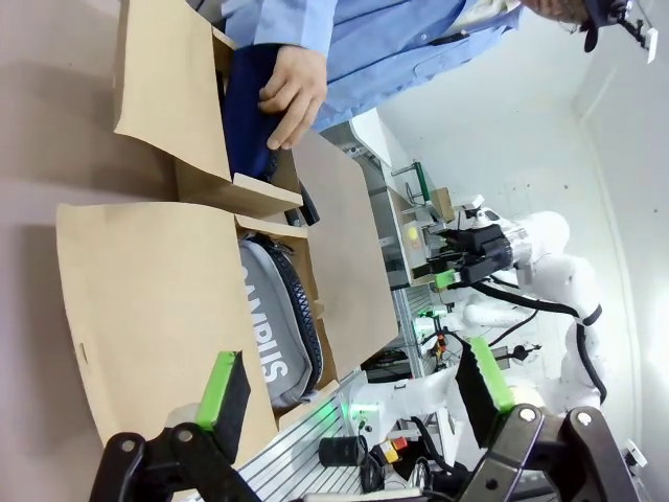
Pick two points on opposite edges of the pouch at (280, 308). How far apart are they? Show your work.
Real size: about 20.6 cm
Edges: (265, 236), (300, 401)
Size in the image = sqrt((300 - 265)^2 + (401 - 236)^2) = 169 px
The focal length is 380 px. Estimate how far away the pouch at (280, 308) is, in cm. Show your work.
Distance = focal length * real size / size in the image = 380 * 20.6 / 169 = 46.3 cm
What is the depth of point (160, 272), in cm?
29.5
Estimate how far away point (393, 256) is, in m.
2.431
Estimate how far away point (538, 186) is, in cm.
298.9
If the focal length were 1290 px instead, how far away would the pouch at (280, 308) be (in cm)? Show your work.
Distance = focal length * real size / size in the image = 1290 * 20.6 / 169 = 157.2 cm
